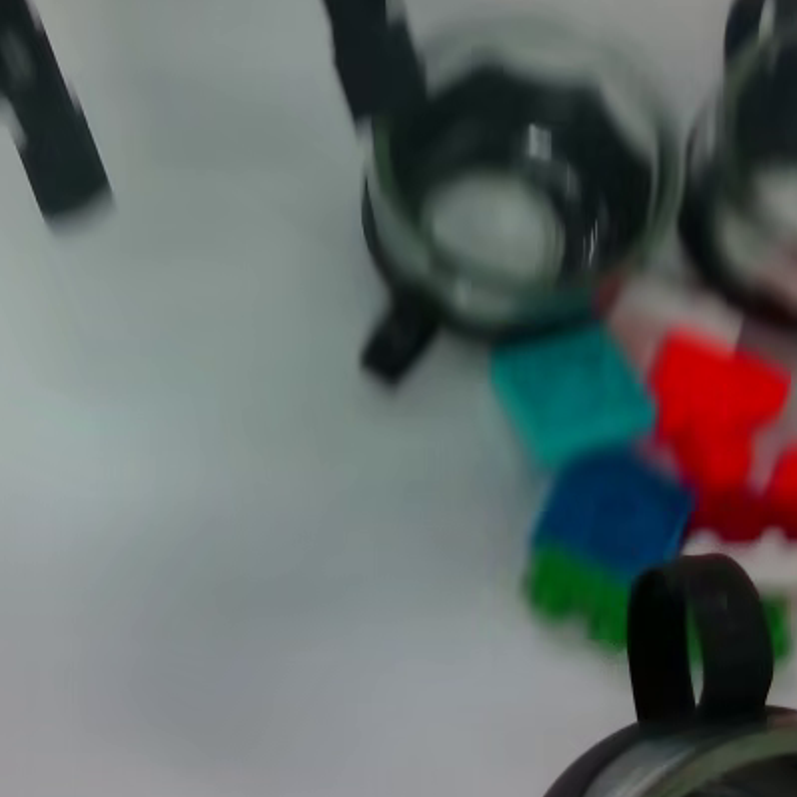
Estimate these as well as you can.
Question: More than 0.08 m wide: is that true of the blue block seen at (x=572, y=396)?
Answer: no

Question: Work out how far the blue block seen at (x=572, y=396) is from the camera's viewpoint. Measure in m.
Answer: 0.31 m

